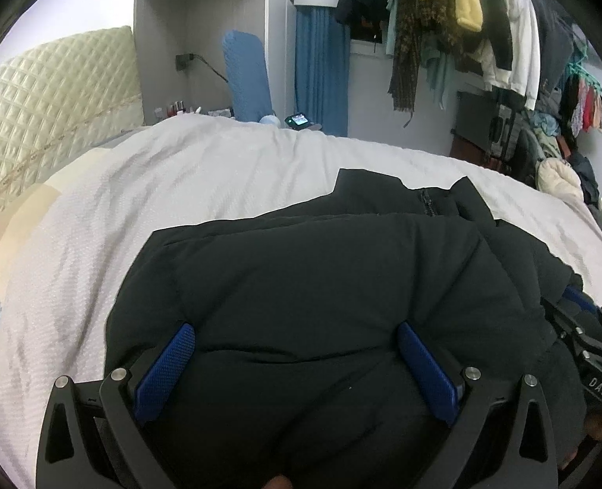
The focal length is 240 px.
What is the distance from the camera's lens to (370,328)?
11.1 cm

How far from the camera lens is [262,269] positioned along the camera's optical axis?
4.88 inches

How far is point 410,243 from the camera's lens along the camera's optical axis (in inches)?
5.30

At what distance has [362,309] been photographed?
115mm

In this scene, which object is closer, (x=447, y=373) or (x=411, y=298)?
(x=447, y=373)

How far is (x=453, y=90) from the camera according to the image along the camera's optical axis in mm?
1387

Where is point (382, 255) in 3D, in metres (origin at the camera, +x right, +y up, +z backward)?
(0.045, -0.006, -0.129)

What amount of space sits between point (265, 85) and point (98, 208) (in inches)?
35.97

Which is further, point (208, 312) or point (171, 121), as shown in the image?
point (171, 121)

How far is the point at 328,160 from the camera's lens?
457 mm

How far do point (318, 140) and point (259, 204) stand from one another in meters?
0.316

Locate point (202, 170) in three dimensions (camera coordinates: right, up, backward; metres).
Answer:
(-0.183, 0.140, -0.411)

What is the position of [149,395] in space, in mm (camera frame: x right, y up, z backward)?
(-53, -53, -60)

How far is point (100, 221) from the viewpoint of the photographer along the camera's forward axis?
241mm

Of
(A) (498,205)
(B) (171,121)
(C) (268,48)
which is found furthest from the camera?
(C) (268,48)

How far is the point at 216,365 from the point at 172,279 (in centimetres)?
5.6

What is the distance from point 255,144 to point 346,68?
4.880ft

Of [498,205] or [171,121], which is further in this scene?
[171,121]

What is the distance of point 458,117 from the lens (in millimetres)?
1490

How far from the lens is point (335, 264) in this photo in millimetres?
125

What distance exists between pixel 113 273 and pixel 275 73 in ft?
4.114

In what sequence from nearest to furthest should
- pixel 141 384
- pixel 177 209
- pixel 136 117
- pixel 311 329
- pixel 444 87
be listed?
pixel 141 384 → pixel 311 329 → pixel 177 209 → pixel 136 117 → pixel 444 87

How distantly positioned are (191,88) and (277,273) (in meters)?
1.332
